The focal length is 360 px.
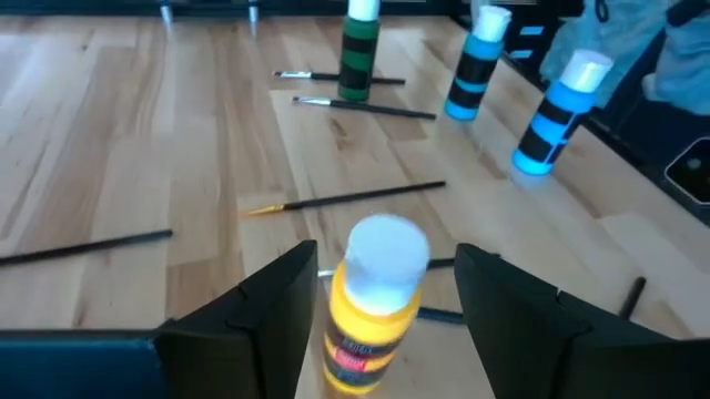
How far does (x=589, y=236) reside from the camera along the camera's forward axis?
267mm

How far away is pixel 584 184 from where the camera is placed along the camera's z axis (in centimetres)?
30.9

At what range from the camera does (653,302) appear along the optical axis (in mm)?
231

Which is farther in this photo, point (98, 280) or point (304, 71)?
point (304, 71)

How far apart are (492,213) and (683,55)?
1.794ft

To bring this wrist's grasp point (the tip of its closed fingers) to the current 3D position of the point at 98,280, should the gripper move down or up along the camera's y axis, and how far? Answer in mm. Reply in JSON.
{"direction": "down", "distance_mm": 25}

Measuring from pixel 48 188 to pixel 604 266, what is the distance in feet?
1.268

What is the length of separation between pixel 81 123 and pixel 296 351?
1.040 ft

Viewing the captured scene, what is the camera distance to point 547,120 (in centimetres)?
28.0

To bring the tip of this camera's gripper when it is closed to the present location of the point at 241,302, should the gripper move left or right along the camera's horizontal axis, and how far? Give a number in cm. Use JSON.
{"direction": "left", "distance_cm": 3.2}

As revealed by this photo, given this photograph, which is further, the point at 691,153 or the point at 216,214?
the point at 691,153

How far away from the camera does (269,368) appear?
0.212ft

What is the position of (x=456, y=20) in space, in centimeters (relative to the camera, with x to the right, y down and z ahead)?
(15.9, -29.2, 57.2)

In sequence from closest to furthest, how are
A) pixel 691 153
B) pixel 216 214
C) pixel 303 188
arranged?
pixel 216 214
pixel 303 188
pixel 691 153

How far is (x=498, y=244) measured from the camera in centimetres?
25.2

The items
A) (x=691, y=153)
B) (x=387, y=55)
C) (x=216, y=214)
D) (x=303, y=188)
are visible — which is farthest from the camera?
(x=387, y=55)

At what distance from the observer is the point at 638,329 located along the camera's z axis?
0.059m

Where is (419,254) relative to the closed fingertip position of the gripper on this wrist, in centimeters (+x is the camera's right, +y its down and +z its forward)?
(1.0, -0.3, 0.4)

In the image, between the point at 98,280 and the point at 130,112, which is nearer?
the point at 98,280

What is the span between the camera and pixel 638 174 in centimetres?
32.9

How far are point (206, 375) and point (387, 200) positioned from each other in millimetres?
232

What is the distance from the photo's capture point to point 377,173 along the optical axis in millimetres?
291

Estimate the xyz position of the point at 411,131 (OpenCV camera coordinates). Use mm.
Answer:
(51, -67, 339)

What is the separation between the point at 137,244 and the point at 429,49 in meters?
0.419

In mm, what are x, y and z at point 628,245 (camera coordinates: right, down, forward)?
(202, 32, 265)

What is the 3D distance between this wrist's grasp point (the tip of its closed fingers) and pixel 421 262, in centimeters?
1.0

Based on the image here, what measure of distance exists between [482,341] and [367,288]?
38 millimetres
